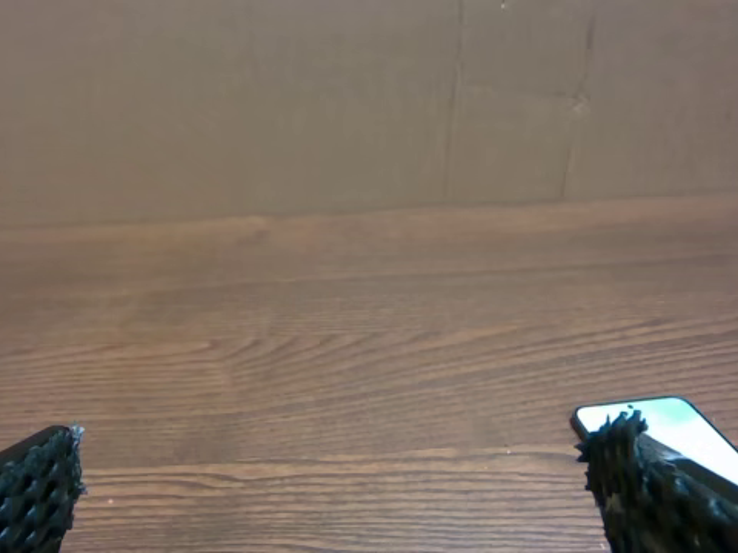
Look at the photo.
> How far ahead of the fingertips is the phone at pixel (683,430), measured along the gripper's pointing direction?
152 millimetres.
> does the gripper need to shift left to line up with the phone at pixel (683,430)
Nope.
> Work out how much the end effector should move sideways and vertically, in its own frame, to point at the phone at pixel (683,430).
213 millimetres to the right, 136 millimetres down.
